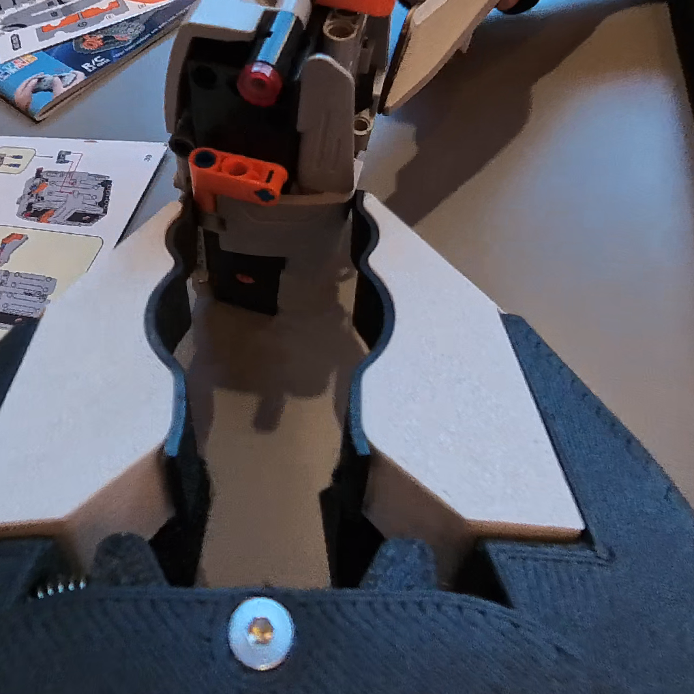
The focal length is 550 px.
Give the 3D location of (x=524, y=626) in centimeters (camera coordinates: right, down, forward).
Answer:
(1.5, 2.4, 5.9)

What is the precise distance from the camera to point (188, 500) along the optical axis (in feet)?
0.550

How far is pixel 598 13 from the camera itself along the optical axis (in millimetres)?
256

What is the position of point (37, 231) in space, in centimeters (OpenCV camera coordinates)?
(-13.7, -5.2, 22.0)

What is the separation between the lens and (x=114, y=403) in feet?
0.251

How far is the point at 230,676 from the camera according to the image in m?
0.053

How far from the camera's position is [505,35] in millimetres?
255

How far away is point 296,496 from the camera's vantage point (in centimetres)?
16.8

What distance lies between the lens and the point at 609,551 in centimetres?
6.9

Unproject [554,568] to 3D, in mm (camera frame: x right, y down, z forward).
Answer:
(21, 22, 67)

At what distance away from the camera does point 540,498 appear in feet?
0.239

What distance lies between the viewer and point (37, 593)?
0.061m
